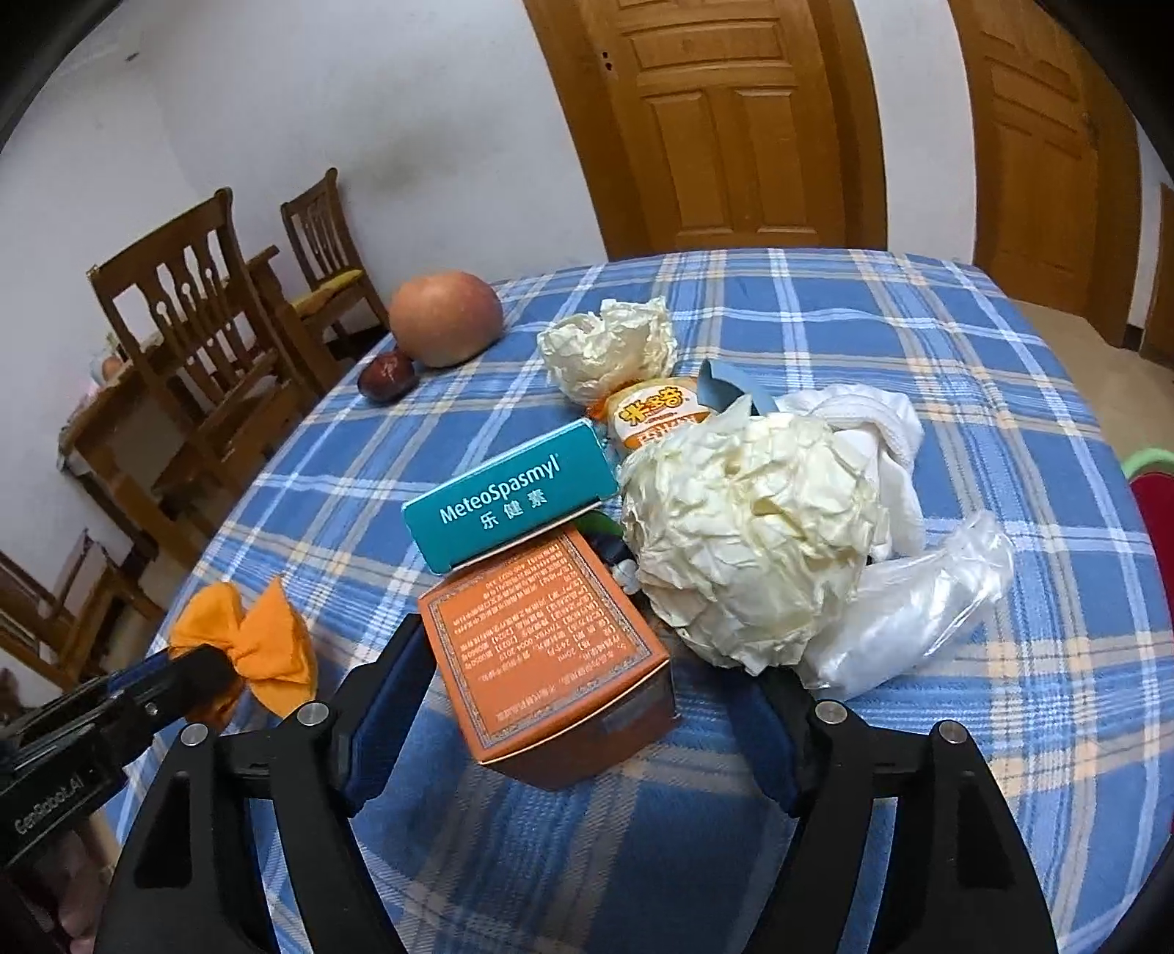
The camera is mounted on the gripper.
> Seen from the wrist camera, is moving the teal medicine box at pixel (514, 500) toward the big crumpled paper ball a move to the right or to the left?
Right
> If the robot picked up the orange carton at pixel (544, 661) and carried it over to the teal medicine box at pixel (514, 500), would it move up or down in the image?
Up
> Getting the big crumpled paper ball to the orange carton at pixel (544, 661) means moving it which way on screen, right or left?
Left
> In the camera image, is the orange carton at pixel (544, 661) up or down from the snack wrapper?
Down
> Look at the orange carton at pixel (544, 661). Is the snack wrapper farther from the camera than that, or closer?
Farther
> The big crumpled paper ball stays put while the snack wrapper is moved to it. Is that move closer to the camera or farther from the camera?
Closer
> Estimate the width of the teal medicine box at pixel (514, 500): is it above 40 millimeters? Answer yes or no.
No
> To be at the snack wrapper, must the teal medicine box at pixel (514, 500) go farther from the camera or closer to it?
Farther
